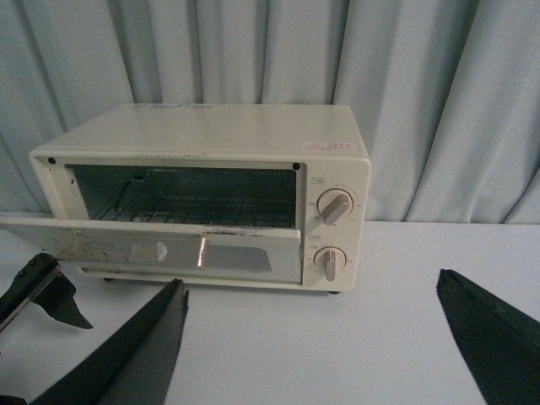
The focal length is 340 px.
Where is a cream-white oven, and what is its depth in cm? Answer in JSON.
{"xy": [228, 194], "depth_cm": 57.2}
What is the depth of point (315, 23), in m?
0.436
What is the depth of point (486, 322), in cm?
7.9
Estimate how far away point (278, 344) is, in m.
0.386
